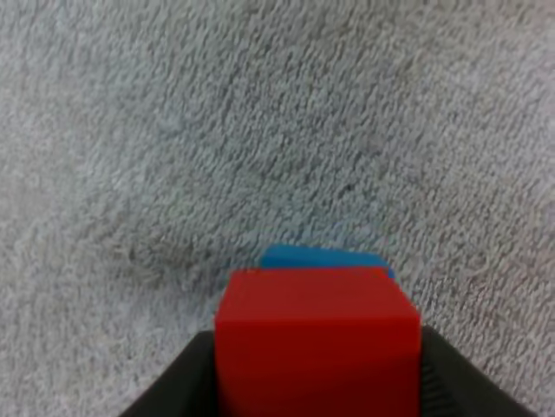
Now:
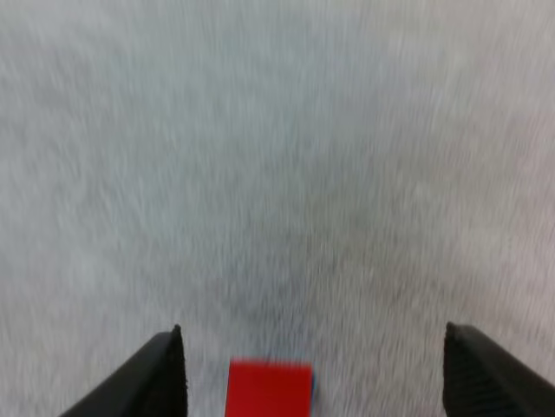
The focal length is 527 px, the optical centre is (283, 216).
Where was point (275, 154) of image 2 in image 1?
out of view
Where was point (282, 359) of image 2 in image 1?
[320, 240]
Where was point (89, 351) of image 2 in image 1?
[7, 247]
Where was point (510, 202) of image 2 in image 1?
out of view
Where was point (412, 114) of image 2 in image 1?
out of view
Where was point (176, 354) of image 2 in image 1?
on the gripper
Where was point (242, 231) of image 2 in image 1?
[234, 25]
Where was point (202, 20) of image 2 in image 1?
out of view
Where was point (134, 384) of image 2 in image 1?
on the gripper
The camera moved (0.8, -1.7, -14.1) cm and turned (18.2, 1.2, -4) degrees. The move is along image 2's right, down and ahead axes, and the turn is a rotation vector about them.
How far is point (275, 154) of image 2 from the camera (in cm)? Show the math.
Match in image 1: out of view, so can't triangulate
Depth ≈ 35.9 cm
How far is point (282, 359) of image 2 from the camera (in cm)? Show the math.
Match in image 1: (320, 240)
Lens distortion: small
Without the rotation = (320, 240) rotated by (-18.2, -1.2, 4) degrees = (303, 418)
Parallax in y = 418 − 359 = 59 px
Pixels from centre = 418 − 216 = 202 px
Depth = (focal length × move down − pixels from centre × move ahead) ÷ parallax = (527 × (-1.7) − 202 × (-14.1)) ÷ 59 = (-895.9 − (-2848.2)) ÷ 59 = 1952.3 ÷ 59 = 33.1 cm
